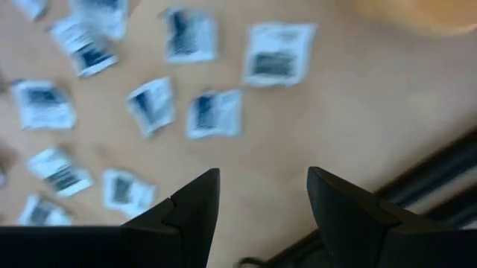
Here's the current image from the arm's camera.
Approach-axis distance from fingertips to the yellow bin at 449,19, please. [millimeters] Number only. 48
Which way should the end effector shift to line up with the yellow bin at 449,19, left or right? right
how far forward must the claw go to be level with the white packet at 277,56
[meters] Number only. 0.121
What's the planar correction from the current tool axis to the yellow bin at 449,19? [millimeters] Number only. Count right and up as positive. 104, 69
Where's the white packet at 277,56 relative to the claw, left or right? right
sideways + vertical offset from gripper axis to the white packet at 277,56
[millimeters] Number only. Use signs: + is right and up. 22, 47
